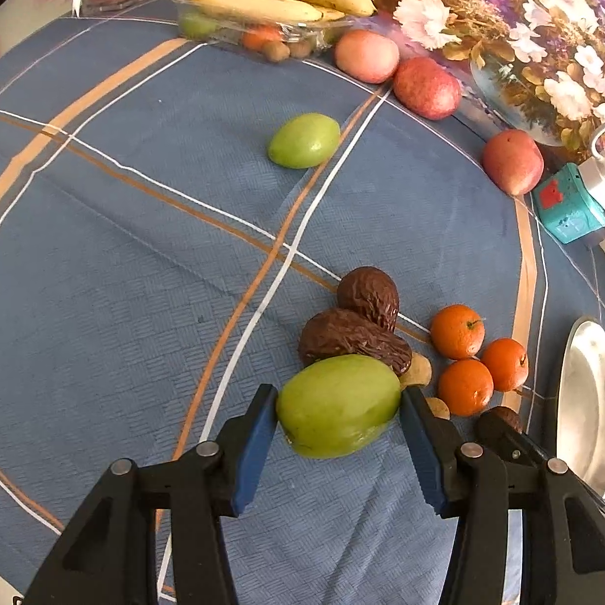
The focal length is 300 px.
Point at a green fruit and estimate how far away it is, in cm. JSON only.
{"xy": [339, 403], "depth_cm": 9.9}
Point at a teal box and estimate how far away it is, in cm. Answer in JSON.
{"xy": [567, 209], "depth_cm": 27.5}
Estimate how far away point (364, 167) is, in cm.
20.8
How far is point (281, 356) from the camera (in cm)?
15.0
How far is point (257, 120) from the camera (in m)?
0.187
